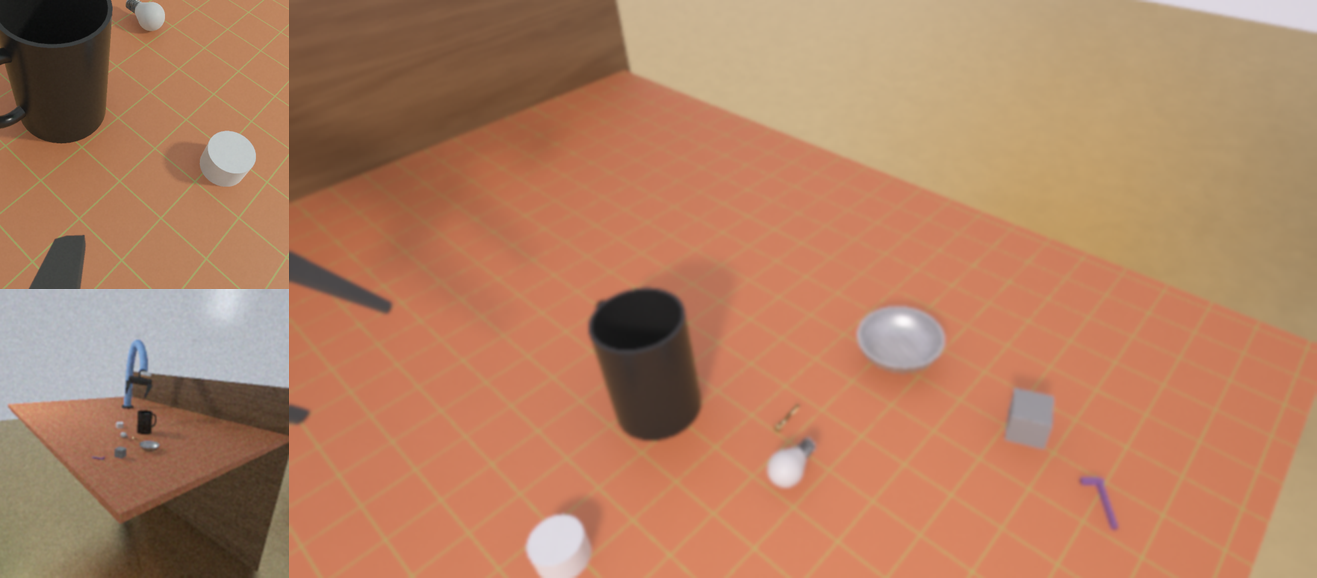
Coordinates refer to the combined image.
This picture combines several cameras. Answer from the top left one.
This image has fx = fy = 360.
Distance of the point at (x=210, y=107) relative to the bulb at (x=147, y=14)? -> ~116 millimeters
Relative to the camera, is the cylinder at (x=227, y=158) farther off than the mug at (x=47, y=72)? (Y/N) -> Y
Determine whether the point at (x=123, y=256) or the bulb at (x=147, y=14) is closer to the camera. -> The point at (x=123, y=256)
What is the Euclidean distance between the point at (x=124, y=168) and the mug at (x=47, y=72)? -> ~106 millimeters
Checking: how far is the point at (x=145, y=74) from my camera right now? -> ~351 millimeters
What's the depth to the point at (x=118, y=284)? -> ~247 millimeters
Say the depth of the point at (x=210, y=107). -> ~340 millimeters
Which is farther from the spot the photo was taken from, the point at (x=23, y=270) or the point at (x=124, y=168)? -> The point at (x=124, y=168)
